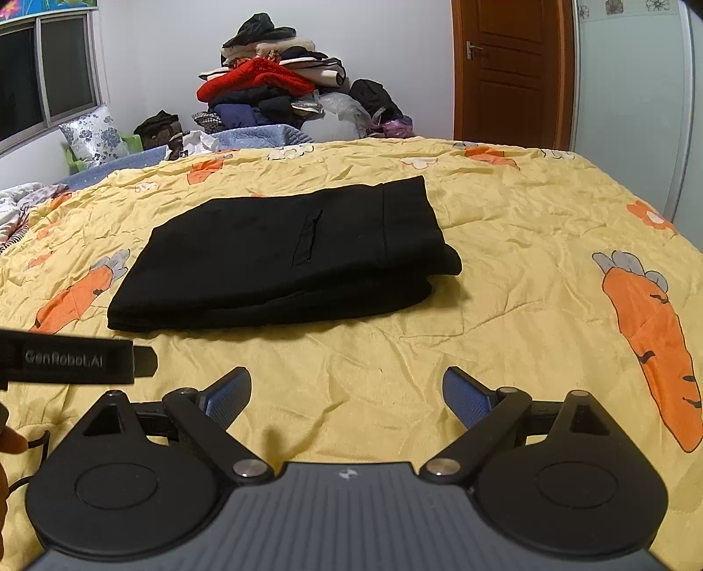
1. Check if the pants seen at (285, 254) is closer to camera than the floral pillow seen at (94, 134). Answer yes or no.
Yes.
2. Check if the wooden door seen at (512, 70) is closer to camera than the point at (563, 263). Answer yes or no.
No.
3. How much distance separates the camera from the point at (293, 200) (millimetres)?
339
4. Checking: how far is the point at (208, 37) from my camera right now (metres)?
1.722
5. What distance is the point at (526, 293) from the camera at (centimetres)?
23.5
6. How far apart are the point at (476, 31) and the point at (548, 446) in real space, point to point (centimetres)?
250.6
